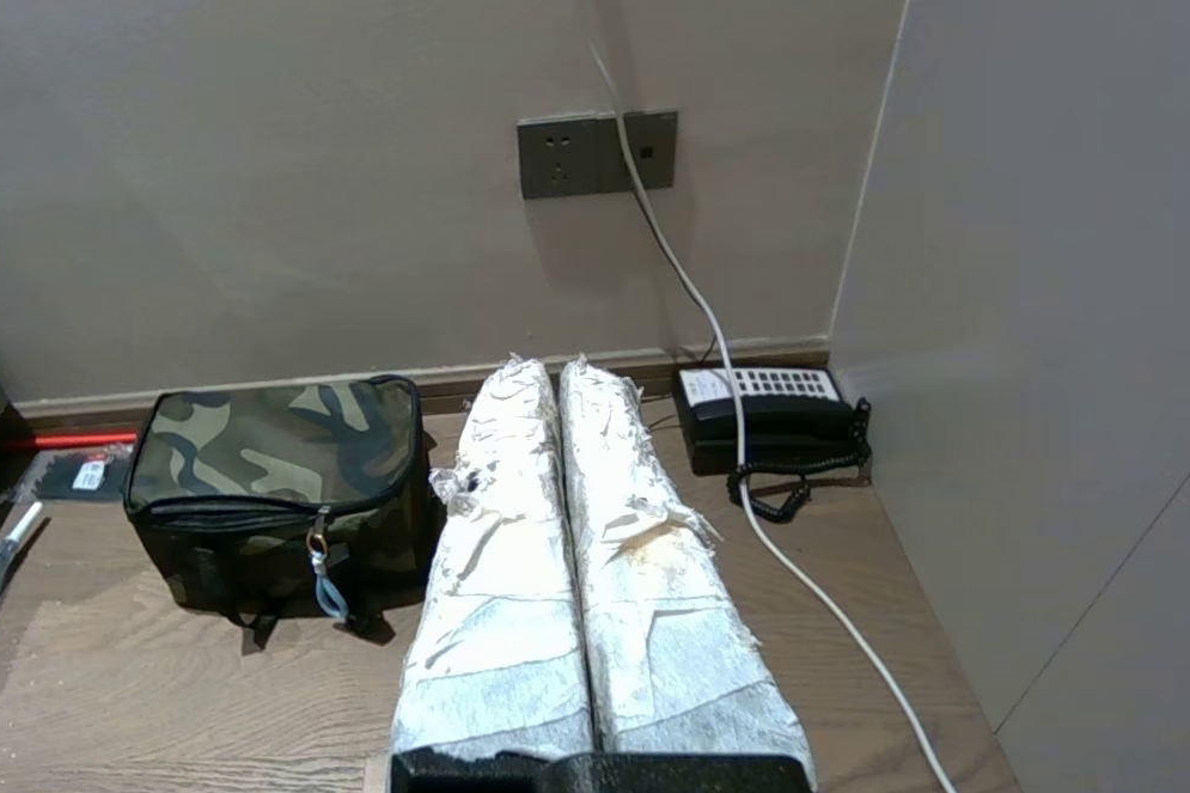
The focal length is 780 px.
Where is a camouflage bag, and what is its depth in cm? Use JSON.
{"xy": [279, 504], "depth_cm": 79.7}
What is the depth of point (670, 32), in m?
0.78
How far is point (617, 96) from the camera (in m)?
0.82
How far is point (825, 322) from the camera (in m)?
1.03
